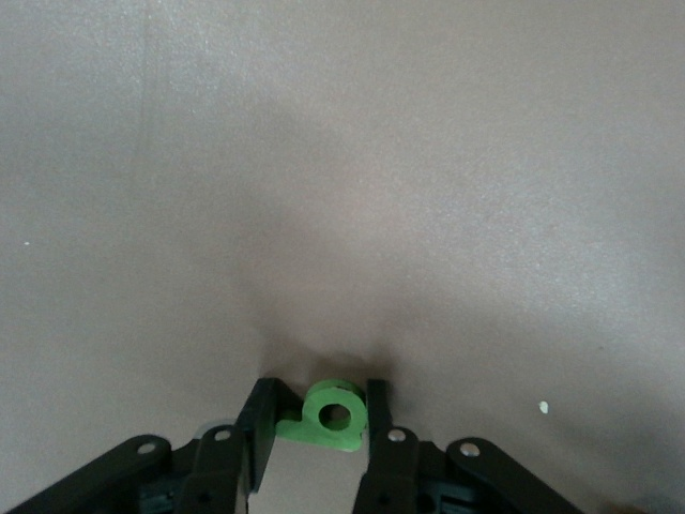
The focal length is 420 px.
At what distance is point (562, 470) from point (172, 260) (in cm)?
16.7

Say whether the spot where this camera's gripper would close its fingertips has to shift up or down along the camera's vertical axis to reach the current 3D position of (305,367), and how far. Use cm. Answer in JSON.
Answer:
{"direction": "up", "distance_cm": 2.3}

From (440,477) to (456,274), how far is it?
0.219ft

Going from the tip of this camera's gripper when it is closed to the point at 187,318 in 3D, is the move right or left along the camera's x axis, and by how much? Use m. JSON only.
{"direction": "left", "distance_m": 0.047}

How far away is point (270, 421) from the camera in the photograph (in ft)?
0.478

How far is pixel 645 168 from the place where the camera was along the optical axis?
5.56 inches

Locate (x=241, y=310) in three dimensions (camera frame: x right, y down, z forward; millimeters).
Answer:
(-37, 17, 148)

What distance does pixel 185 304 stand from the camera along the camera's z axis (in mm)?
148

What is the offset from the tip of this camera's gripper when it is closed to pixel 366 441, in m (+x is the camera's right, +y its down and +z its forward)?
(0.018, 0.005, -0.009)

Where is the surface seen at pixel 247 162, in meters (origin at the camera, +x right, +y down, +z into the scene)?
(-0.033, -0.034, 0.140)

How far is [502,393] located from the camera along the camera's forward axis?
154 mm

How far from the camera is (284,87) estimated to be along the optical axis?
0.137 metres

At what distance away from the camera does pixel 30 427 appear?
0.155m

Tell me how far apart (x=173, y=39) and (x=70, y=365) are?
0.398 feet

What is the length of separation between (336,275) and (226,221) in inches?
1.68

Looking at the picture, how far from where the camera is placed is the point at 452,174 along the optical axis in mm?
141

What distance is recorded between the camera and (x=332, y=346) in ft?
0.495

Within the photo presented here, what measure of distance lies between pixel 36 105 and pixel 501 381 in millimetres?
188

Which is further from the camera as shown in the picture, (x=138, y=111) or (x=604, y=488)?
(x=604, y=488)

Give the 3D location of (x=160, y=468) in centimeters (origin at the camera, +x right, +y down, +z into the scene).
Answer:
(-4.8, 5.3, 10.6)

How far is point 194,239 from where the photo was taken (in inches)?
5.69

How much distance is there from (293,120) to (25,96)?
0.294ft

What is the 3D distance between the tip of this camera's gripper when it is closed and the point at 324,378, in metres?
0.022

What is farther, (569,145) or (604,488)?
(604,488)
